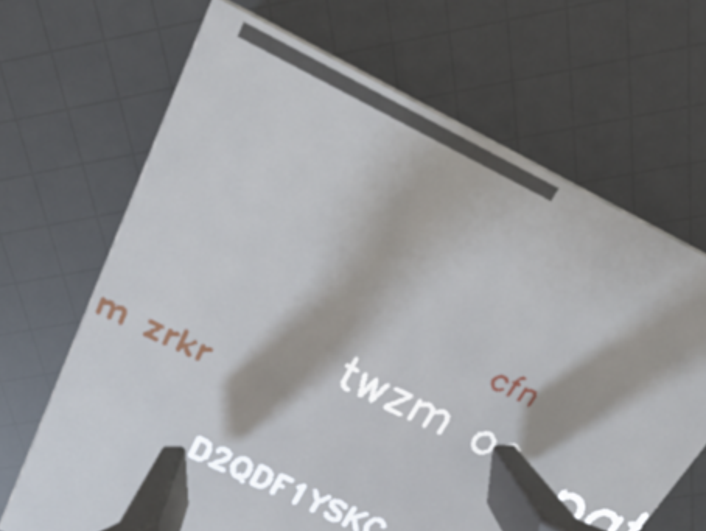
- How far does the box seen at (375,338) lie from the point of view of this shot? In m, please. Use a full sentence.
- In camera coordinates, the box seen at (375,338) has a depth of 0.124 meters.
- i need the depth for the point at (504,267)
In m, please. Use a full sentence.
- From the viewpoint of this photo, the point at (504,267) is 0.122 meters away.
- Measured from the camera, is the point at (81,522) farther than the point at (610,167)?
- no
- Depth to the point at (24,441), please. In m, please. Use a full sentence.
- The distance from the camera to the point at (24,441) is 0.158 meters.
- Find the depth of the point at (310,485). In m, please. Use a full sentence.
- From where the picture was taken, the point at (310,485) is about 0.131 meters away.
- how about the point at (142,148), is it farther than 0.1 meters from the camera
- yes
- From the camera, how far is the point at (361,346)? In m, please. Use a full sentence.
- The estimated depth of the point at (361,346) from the camera is 0.124 meters.
